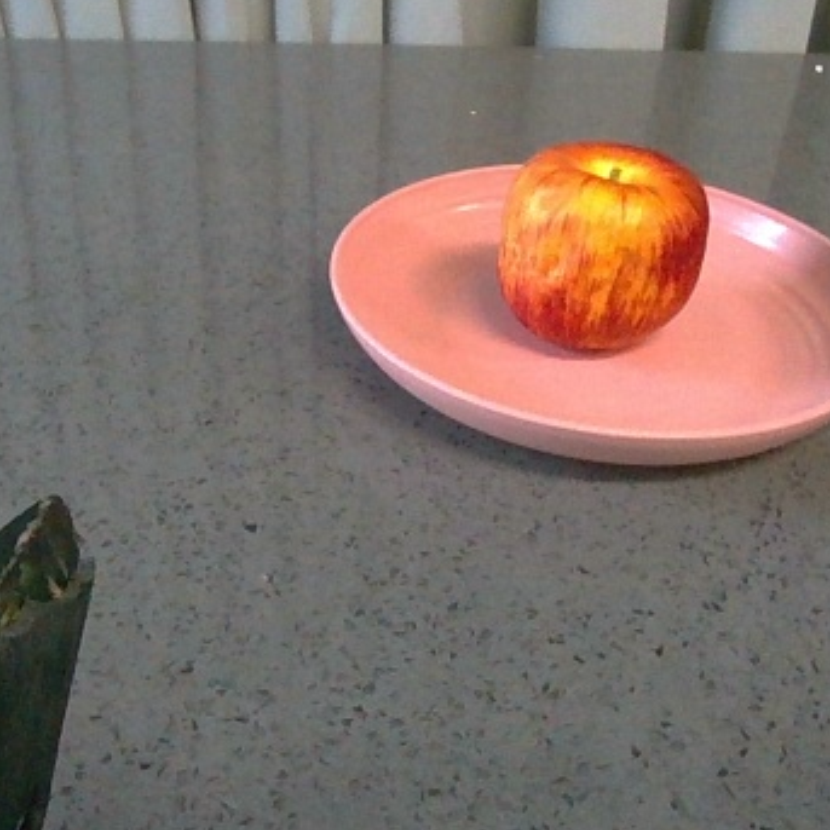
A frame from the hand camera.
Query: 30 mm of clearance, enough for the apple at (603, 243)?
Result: Nope.
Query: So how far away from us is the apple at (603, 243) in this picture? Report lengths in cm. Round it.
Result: Approximately 30 cm.
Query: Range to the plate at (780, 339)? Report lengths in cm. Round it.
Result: Approximately 35 cm.
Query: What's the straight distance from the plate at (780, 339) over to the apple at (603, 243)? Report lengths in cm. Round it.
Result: Approximately 9 cm.
